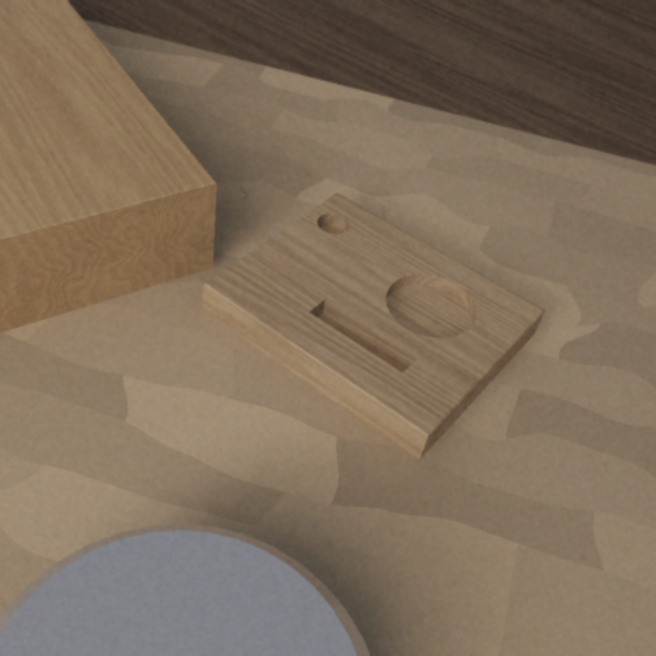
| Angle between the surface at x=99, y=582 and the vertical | 90 deg |
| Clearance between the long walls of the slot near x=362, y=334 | 1 cm |
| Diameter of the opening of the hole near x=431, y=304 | 3 cm |
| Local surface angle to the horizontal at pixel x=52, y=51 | 0 deg |
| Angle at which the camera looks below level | 45 deg |
